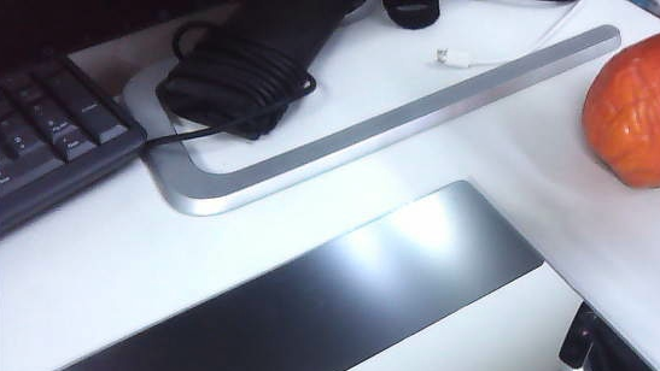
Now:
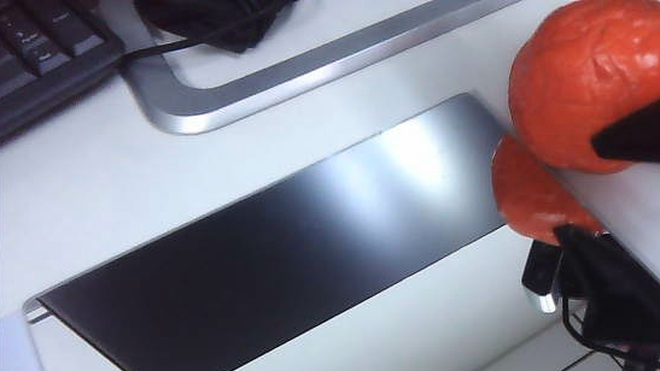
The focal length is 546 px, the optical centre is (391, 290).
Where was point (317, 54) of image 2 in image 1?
[326, 142]
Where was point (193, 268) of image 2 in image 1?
[204, 342]
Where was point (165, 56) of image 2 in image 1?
[184, 142]
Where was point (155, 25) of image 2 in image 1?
[175, 114]
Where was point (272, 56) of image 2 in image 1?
[285, 142]
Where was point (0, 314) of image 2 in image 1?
out of view
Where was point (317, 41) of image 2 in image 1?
[326, 130]
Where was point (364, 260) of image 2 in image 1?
[368, 336]
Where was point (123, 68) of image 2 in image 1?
[145, 153]
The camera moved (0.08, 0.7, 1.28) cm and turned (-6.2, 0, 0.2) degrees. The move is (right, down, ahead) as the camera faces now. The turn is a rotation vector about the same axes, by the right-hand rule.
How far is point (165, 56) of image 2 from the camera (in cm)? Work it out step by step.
In image 1: (184, 142)
Lens distortion: small
With the camera's turn undone = (184, 142) rotated by (6.2, 0, -0.2) degrees = (176, 77)
Shift in y = 77 - 56 = 21 px
Pixels from centre = 77 - 290 = -213 px
Depth = (focal length · move down - pixels from centre · move ahead) / shift = (546 · 0.7 - (-213) · 1.28) / 21 = (382.2 - (-272.64)) / 21 = 654.84 / 21 = 31.2 cm
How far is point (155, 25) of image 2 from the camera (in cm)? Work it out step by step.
In image 1: (175, 114)
Lens distortion: small
With the camera's turn undone = (175, 114) rotated by (6.2, 0, -0.2) degrees = (165, 47)
Shift in y = 47 - 25 = 22 px
Pixels from centre = 47 - 290 = -243 px
Depth = (focal length · move down - pixels from centre · move ahead) / shift = (546 · 0.7 - (-243) · 1.28) / 22 = (382.2 - (-311.04)) / 22 = 693.24 / 22 = 31.5 cm
